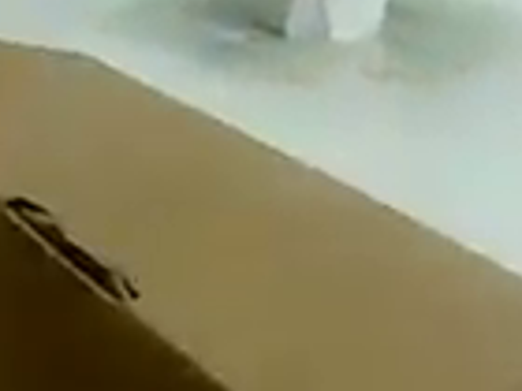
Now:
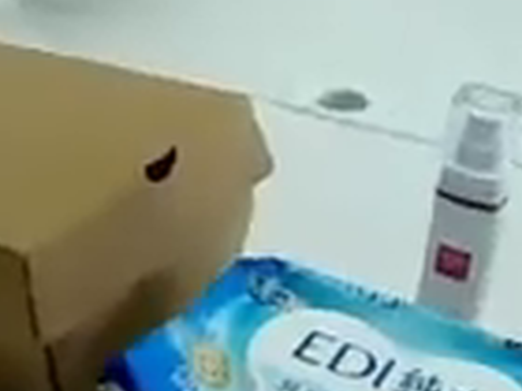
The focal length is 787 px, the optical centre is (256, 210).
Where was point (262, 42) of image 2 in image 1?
out of view
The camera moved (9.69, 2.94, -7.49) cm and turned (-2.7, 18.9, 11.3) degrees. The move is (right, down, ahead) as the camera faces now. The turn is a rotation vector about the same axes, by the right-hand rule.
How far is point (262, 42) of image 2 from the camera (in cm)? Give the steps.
Match in image 1: out of view, so can't triangulate
Estimated depth: about 69.5 cm
